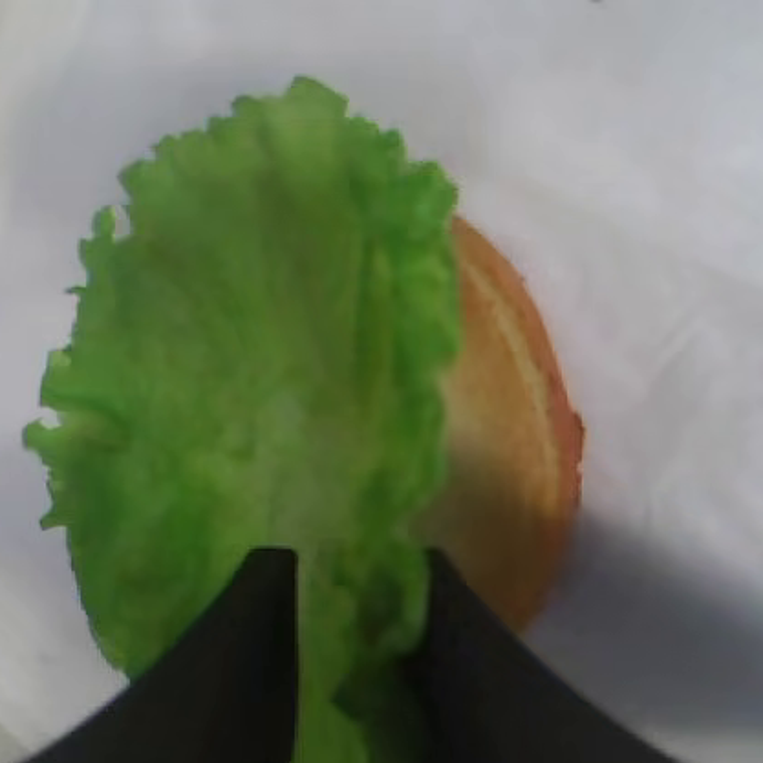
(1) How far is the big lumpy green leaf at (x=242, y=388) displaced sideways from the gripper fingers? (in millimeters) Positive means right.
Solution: -17
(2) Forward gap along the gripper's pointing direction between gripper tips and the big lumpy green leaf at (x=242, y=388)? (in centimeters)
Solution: 3.1
